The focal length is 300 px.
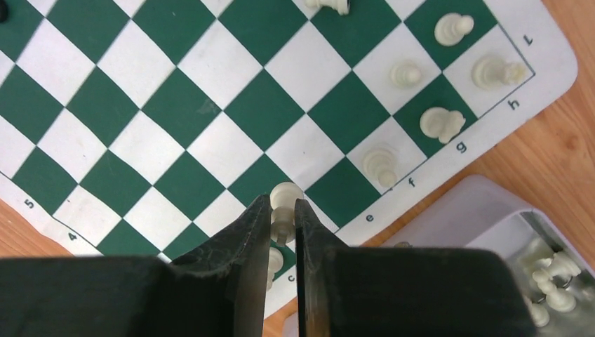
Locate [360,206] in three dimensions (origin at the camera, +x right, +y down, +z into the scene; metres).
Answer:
(0.045, 0.027, 0.203)

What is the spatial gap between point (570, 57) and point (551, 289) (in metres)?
0.149

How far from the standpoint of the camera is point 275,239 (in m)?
0.140

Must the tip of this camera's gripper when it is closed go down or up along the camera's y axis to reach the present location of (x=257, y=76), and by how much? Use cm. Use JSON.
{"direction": "up", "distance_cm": 7.2}

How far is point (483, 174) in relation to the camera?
7.58 inches

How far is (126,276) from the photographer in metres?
0.032

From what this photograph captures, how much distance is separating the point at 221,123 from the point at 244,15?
0.064 metres

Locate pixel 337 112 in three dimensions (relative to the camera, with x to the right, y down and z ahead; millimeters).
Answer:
(27, -33, 185)

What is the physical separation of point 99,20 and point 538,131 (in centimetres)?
27.2

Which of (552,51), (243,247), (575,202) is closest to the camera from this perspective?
(243,247)

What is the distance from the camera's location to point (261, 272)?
10.4 centimetres

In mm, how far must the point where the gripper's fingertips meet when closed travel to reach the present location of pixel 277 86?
74

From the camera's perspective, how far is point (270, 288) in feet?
0.741

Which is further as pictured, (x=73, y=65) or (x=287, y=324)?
(x=287, y=324)

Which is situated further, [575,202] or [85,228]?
[85,228]

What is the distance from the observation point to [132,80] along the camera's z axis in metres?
0.185

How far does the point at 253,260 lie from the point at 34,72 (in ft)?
0.662

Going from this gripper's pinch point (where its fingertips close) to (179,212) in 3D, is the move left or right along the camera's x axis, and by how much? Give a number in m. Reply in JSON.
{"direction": "left", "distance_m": 0.075}

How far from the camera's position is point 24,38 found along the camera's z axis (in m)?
0.182

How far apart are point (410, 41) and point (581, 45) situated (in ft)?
0.310

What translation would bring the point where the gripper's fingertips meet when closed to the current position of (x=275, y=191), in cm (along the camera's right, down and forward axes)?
(-0.4, -0.5, 1.5)

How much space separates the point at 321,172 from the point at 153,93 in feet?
0.384

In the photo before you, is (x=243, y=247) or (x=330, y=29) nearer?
(x=243, y=247)

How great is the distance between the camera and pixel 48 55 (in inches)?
7.23

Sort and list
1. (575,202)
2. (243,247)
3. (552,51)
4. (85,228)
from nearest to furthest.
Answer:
1. (243,247)
2. (552,51)
3. (575,202)
4. (85,228)

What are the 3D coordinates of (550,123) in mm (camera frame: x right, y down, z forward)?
(155, -26, 180)

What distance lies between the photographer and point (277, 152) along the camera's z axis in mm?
195
